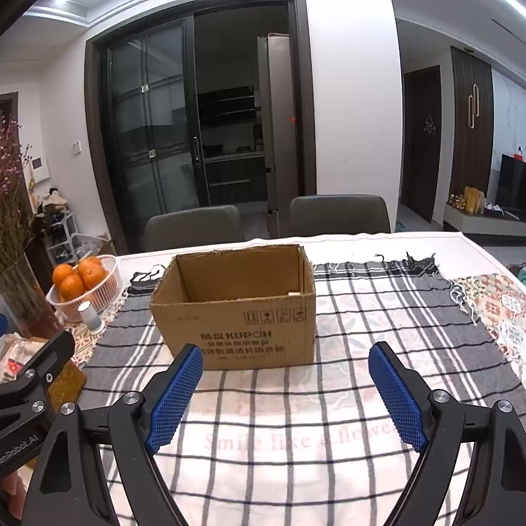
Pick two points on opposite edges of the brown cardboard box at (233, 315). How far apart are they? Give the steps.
Actual size ~ 20.4 cm
Edge pixels: (228, 250), (238, 368)
Size in the image = sqrt((238 - 228)**2 + (368 - 250)**2) = 118 px
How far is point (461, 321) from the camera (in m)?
0.44
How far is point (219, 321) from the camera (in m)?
0.33
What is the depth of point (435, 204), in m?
2.61
